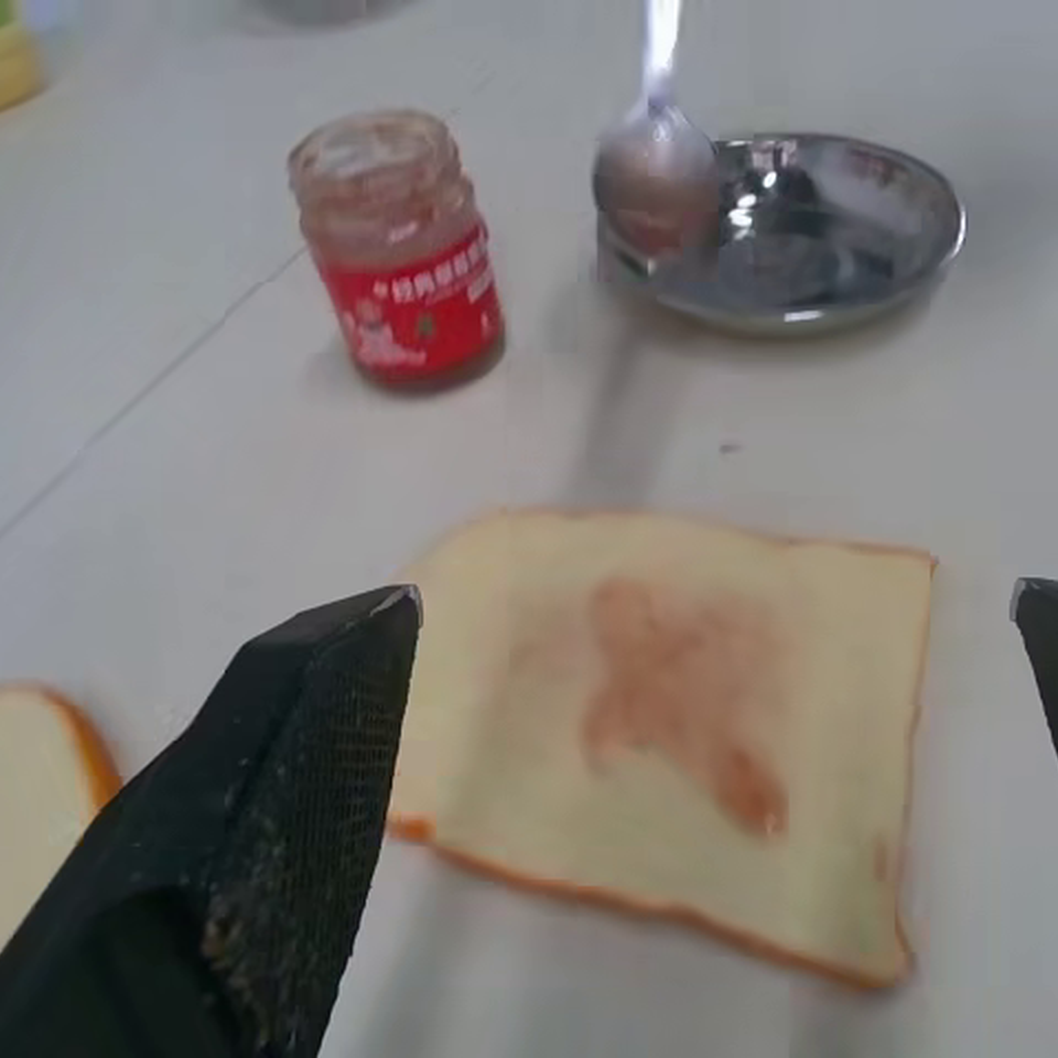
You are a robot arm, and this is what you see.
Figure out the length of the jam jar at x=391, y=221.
About 8.9 cm
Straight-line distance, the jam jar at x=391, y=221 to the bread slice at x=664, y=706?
About 16.9 cm
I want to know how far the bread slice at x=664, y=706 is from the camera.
About 21.8 cm
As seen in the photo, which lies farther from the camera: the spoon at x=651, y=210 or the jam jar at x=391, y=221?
The spoon
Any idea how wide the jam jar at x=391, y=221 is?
About 5.4 cm
